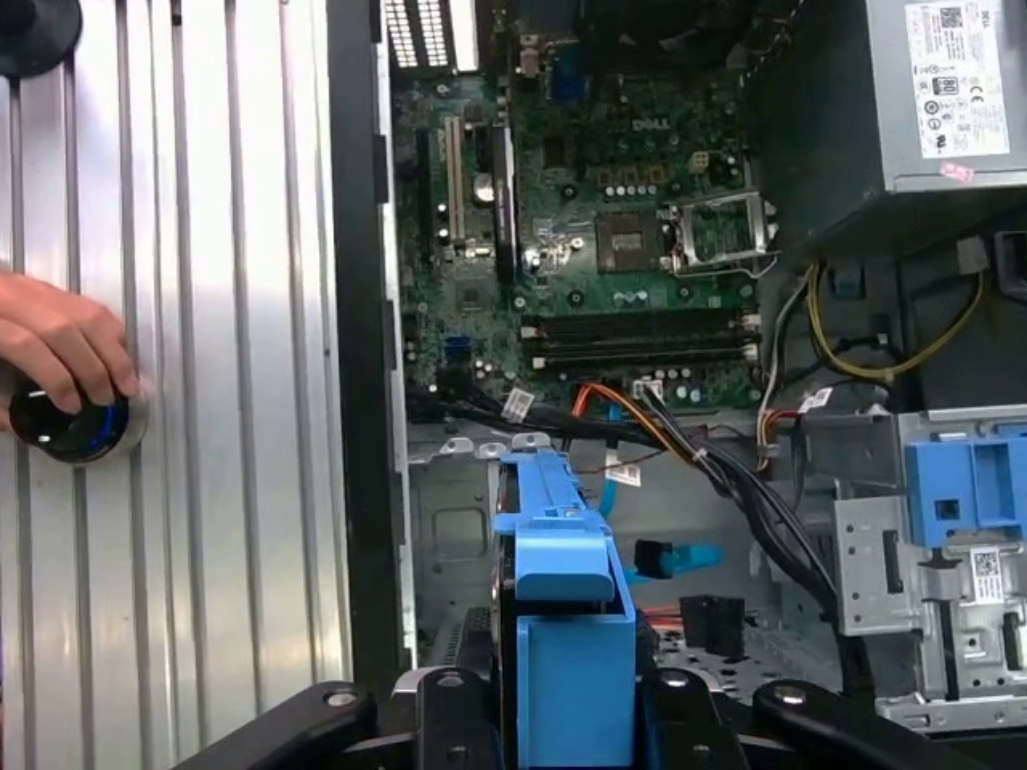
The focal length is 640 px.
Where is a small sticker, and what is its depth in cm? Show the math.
Pixel: (986, 565)
Opposite edges: (985, 549), (990, 604)
Span in the image = √((990 - 985)² + (604 - 549)²) = 55 px
Actual span ≈ 2.4 cm
Depth = focal length · actual span / span in the image = 640 · 2.4 / 55 = 27.9 cm
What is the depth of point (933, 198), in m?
0.308
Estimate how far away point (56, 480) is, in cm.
44.4
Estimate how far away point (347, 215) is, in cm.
27.9
